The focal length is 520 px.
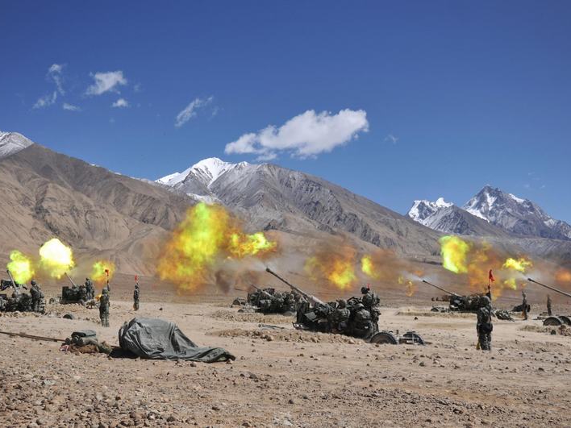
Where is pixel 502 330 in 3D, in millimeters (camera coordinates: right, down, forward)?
(13611, 7284, 31773)

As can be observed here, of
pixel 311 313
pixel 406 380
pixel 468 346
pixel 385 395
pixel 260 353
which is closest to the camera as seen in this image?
pixel 385 395

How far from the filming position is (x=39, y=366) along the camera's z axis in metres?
13.4

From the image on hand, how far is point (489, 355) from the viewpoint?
18691mm

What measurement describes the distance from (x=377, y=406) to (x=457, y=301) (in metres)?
38.5

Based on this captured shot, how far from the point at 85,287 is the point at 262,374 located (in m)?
33.5

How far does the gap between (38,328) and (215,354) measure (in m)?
11.8

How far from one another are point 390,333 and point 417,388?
35.8ft

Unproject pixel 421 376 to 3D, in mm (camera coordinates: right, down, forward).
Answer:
(3733, 4478, 14012)

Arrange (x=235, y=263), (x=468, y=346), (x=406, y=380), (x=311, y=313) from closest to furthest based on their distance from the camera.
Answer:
(x=406, y=380)
(x=468, y=346)
(x=311, y=313)
(x=235, y=263)

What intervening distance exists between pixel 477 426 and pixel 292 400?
366 cm

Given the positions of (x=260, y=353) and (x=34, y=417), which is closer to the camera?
(x=34, y=417)

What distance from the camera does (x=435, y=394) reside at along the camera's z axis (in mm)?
11570

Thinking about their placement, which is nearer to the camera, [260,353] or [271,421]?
[271,421]

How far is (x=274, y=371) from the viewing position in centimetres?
1458

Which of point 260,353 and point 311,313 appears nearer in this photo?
point 260,353

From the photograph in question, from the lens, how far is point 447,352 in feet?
64.4

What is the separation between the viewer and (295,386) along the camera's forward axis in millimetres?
12279

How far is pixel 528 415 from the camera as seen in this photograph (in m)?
9.93

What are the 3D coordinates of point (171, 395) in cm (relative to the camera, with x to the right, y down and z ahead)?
(-238, 380, 1086)

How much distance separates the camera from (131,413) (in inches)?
358

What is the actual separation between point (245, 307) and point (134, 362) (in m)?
28.4

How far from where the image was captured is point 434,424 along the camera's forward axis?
923 cm
